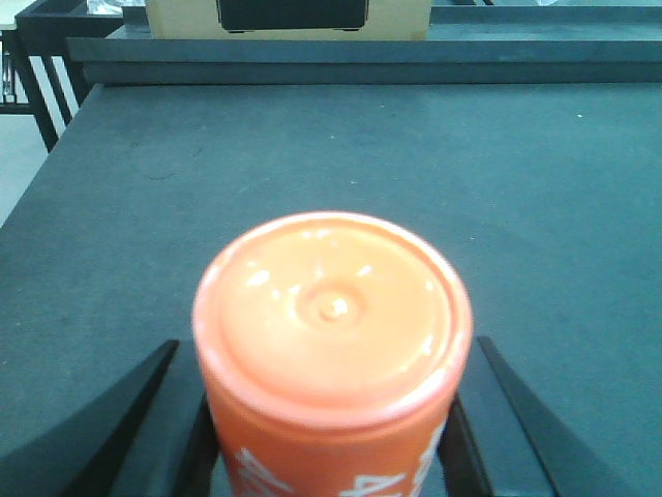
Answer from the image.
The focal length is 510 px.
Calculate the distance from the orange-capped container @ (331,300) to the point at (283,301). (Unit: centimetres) Around 0.9cm
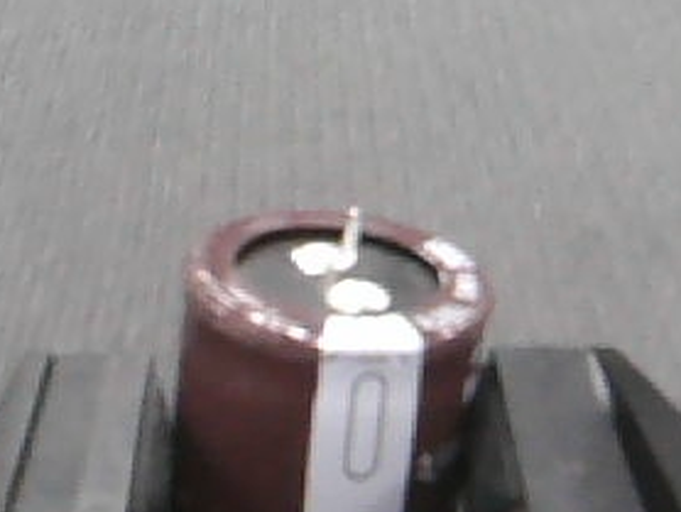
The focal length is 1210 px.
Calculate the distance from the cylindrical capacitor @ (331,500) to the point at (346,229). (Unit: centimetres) Around 2.9cm
